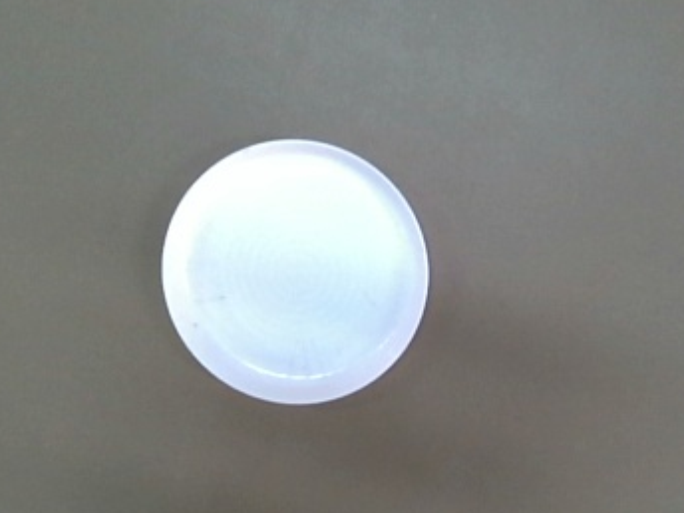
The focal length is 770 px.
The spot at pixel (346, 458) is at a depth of 56.5 centimetres.
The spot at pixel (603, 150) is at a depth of 52.4 centimetres.
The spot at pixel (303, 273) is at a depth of 54.5 centimetres.
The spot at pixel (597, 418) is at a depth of 54.8 centimetres.
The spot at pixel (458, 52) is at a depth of 52.3 centimetres.
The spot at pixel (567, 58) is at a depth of 51.8 centimetres.
